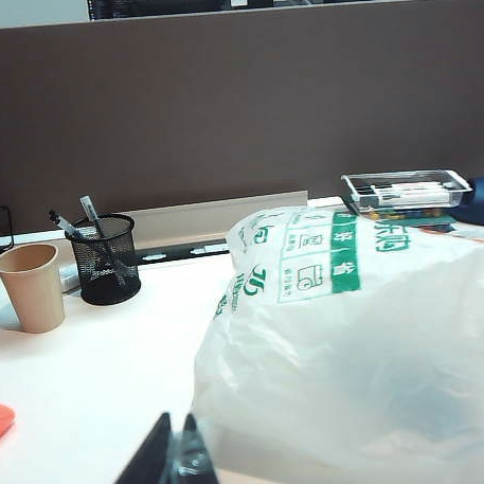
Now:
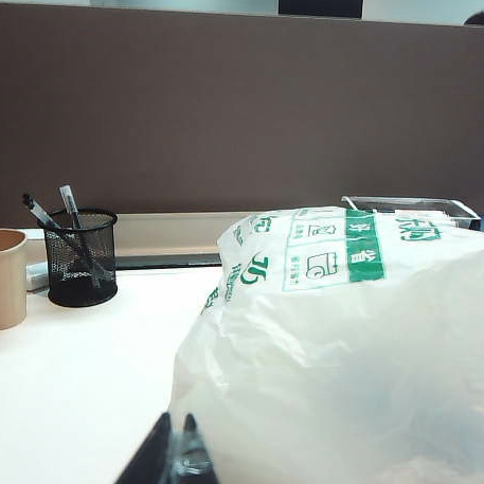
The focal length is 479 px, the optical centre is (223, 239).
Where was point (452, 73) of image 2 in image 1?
[443, 44]
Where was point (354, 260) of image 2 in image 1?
[336, 272]
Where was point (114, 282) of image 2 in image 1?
[137, 277]
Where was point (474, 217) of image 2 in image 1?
[466, 189]
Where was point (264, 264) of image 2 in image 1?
[262, 276]
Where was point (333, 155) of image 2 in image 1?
[331, 135]
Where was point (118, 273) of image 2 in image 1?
[139, 268]
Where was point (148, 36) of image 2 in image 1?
[145, 43]
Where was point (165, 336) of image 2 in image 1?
[187, 327]
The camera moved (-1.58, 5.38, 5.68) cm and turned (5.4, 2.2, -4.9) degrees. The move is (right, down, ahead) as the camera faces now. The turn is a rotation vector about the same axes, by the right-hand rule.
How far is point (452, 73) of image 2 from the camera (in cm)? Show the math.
Same point in image 1: (443, 44)
Lens distortion: small
Corrected for the turn = (443, 44) rotated by (-5.4, -2.2, 4.9) degrees = (428, 115)
Shift in y = 115 − 73 = 42 px
Pixels from centre = 115 − 239 = -124 px
Depth = (focal length × move down − pixels from centre × move ahead) / shift = (479 × 5.38 − (-124) × 5.68) / 42 = (2577.02 − (-704.32)) / 42 = 3281.34 / 42 = 78.1 cm
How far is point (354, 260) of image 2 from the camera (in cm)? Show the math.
Same point in image 1: (336, 272)
Lens distortion: small
Corrected for the turn = (336, 272) rotated by (-5.4, -2.2, 4.9) degrees = (313, 326)
Shift in y = 326 − 260 = 66 px
Pixels from centre = 326 − 239 = 87 px
Depth = (focal length × move down − pixels from centre × move ahead) / shift = (479 × 5.38 − 87 × 5.68) / 66 = (2577.02 − 494.16) / 66 = 2082.86 / 66 = 31.6 cm
